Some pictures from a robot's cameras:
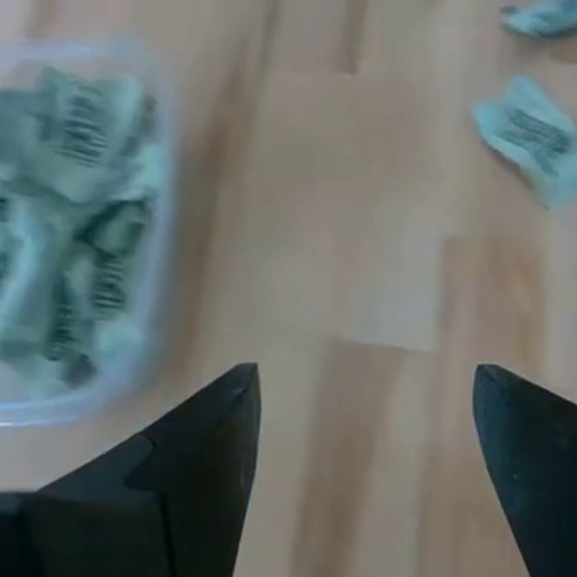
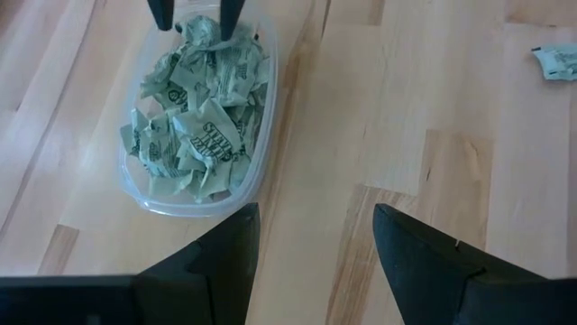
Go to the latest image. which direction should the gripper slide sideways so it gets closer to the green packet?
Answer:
right
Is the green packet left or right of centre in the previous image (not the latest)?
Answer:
right
